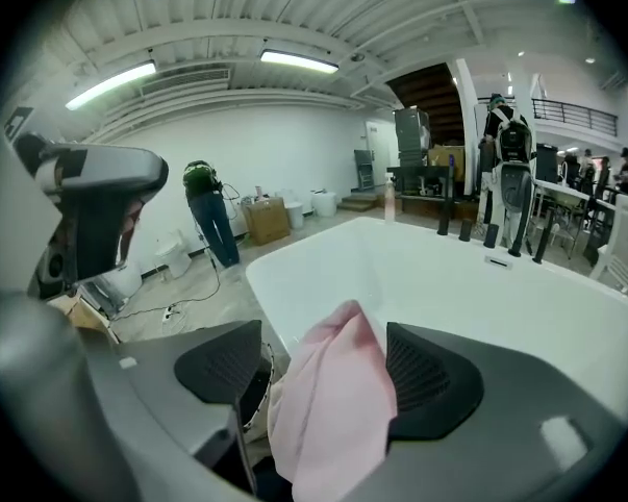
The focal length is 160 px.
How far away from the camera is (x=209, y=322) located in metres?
1.089

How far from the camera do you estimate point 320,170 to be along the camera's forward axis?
11.021 feet

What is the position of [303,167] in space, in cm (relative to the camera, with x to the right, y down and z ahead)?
(-23.7, -181.1, 314.3)

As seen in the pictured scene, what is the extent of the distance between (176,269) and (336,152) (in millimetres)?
4027

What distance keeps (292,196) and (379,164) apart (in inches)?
125.90

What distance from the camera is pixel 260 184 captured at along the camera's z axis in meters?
2.813

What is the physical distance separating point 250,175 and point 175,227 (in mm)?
1640

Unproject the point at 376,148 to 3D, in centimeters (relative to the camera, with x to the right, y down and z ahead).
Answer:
(186.6, -310.2, 401.0)

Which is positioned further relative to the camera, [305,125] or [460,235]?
[305,125]

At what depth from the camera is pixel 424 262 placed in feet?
1.778

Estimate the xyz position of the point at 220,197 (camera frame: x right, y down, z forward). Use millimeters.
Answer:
(-1113, -626, 1658)

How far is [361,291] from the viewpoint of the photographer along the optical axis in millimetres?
723

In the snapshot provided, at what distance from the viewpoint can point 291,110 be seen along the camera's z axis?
8.476ft

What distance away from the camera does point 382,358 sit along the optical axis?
0.533ft

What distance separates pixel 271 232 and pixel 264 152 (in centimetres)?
163.6

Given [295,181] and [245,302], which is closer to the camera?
[245,302]

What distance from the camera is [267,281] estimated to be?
602 millimetres

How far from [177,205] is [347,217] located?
3.080 metres

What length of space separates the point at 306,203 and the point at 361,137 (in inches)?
100.85

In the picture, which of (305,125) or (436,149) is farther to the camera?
(305,125)

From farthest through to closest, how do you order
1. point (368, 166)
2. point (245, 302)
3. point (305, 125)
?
point (368, 166) → point (305, 125) → point (245, 302)

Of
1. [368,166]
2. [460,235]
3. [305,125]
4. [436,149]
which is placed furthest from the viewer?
[368,166]

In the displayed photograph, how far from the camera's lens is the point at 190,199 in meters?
1.423
